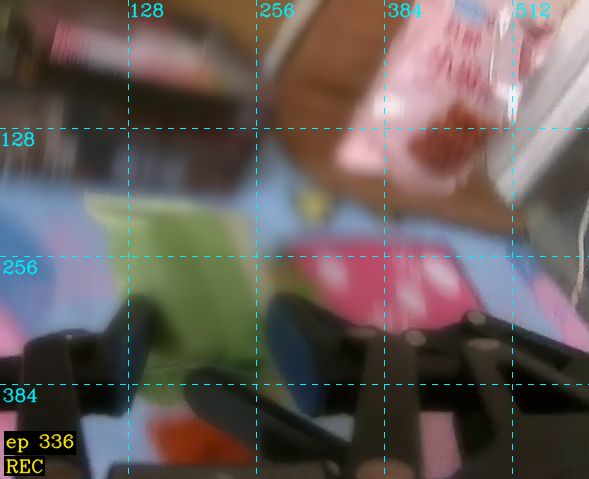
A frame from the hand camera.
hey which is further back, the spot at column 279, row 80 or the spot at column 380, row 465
The spot at column 279, row 80.
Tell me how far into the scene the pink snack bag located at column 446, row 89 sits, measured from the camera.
47.5 cm.
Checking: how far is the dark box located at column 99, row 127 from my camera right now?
28.1 cm.
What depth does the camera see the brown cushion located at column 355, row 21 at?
48.7 cm.
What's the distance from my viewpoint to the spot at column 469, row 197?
61.4 cm.
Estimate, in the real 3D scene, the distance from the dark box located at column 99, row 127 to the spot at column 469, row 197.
45.0 cm.
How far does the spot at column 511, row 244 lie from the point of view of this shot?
59.3 cm.
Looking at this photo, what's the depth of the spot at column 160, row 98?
28.9 cm.
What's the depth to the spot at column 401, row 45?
47.0 cm.
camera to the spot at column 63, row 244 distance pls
26.5 cm.
